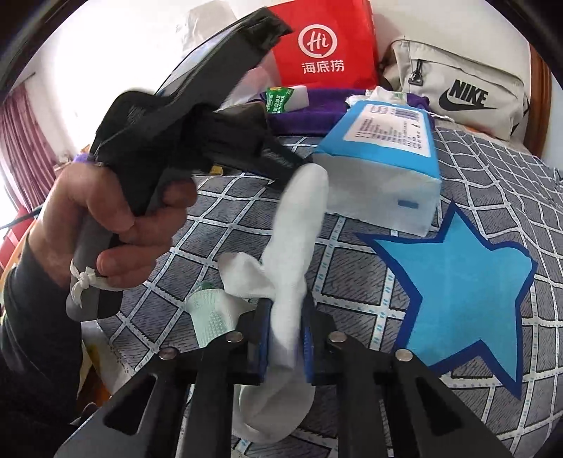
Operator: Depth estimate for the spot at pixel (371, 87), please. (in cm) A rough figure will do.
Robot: Looks like 35 centimetres.
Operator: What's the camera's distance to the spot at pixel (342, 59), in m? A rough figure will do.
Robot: The spot at pixel (342, 59) sits about 0.32 metres away.
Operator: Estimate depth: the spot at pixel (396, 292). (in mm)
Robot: 115 millimetres from the camera.
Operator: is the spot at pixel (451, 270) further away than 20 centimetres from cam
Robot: Nope.
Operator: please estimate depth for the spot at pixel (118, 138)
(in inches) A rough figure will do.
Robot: Close to 2 inches.
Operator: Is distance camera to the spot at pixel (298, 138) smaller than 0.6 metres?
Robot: Yep.
